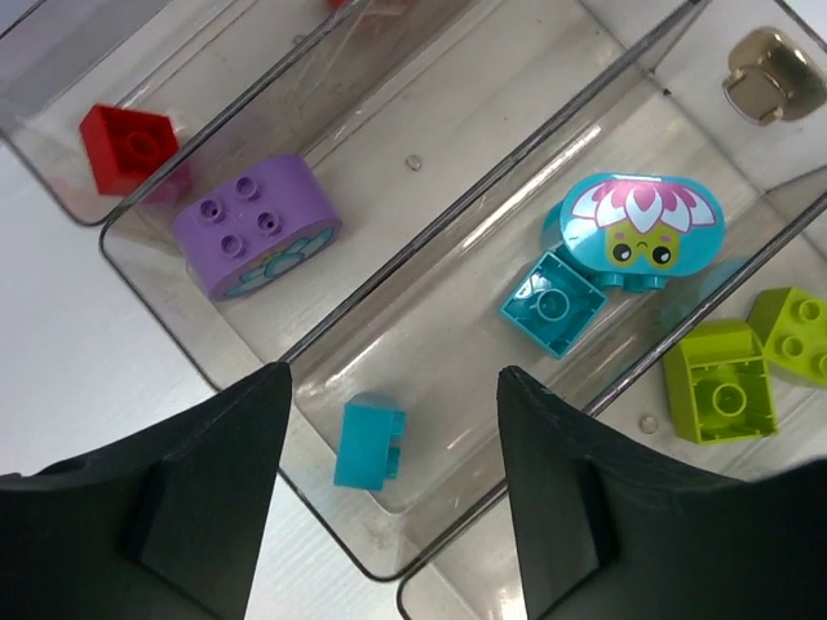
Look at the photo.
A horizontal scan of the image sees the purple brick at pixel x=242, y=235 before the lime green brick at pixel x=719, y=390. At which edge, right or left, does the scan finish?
right
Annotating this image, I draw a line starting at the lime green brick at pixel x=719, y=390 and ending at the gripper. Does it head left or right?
left
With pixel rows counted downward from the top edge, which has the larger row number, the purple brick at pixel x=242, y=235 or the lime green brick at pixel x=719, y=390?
the lime green brick
